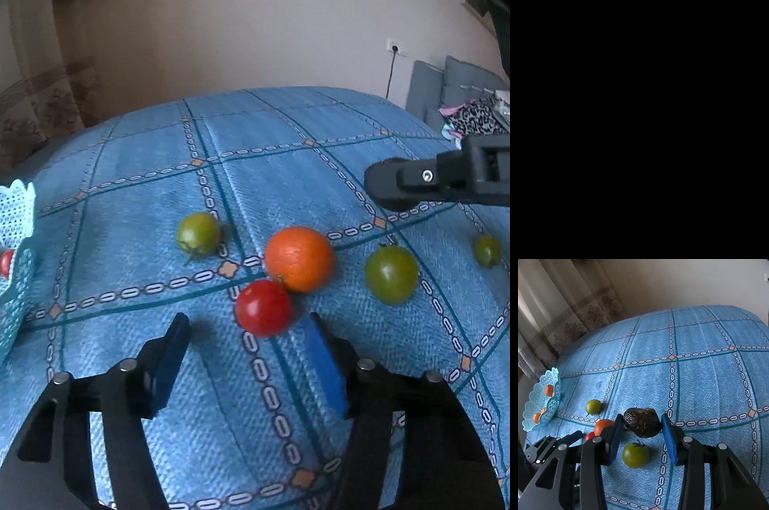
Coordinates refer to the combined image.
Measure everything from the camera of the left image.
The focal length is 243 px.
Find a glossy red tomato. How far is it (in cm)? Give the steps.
Location: (264, 308)
Endpoints: (235, 319), (290, 299)
Span in pixels = √((290 - 235)² + (319 - 299)²) = 59 px
Physical span ≈ 2.9 cm
Distance from the camera = focal length × physical span / span in pixels = 243 × 2.9 / 59 = 11.9 cm
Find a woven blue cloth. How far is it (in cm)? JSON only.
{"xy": [154, 188], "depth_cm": 20.2}
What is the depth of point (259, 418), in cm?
9.9
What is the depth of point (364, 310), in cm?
13.0
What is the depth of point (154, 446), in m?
0.086
